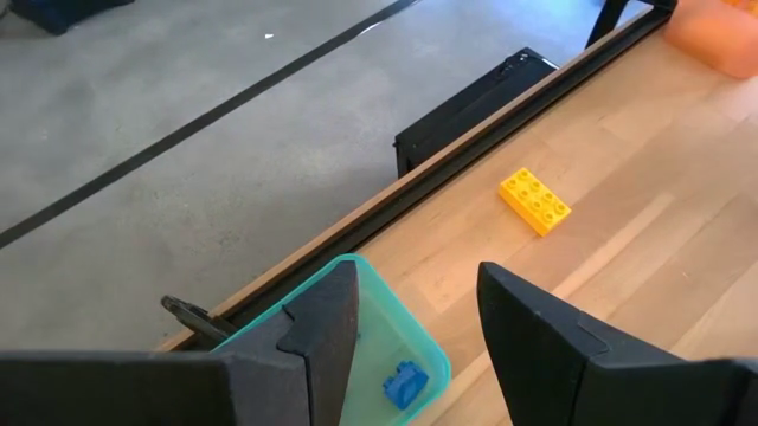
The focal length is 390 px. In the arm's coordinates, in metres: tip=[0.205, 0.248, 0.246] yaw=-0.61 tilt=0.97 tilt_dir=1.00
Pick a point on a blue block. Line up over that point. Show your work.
Blue block: pixel (404, 382)
Going straight down, the gripper lands at: (411, 407)
Gap right in the picture ≈ -0.004 m
Gap up in the picture ≈ 0.014 m
Picture right, in the arm's axes = (cos(yaw), sin(yaw)) = (cos(-0.61), sin(-0.61)) = (0.820, -0.573)
Picture up, in the arm's axes = (-sin(yaw), cos(yaw)) = (0.573, 0.820)
Move = gap right * picture right + gap up * picture up = -0.004 * (0.820, -0.573) + 0.014 * (0.573, 0.820) = (0.005, 0.014) m
New position = tip + move = (0.205, 0.248) + (0.005, 0.014) = (0.210, 0.262) m
Distance to move = sqrt(0.005^2 + 0.014^2) = 0.015 m
Lined up to begin with (within 0.02 m)? 0.015 < 0.02, so yes
